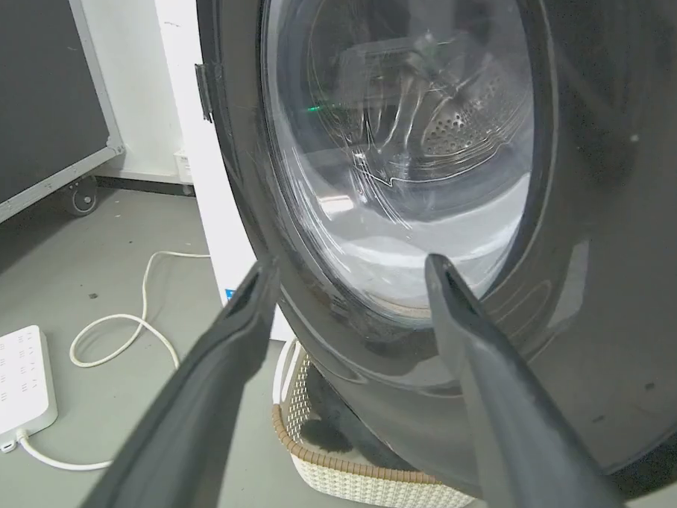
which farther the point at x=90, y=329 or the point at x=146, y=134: the point at x=146, y=134
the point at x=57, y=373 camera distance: 69.0 centimeters
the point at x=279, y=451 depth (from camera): 55.8 centimeters
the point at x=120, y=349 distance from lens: 72.9 centimeters
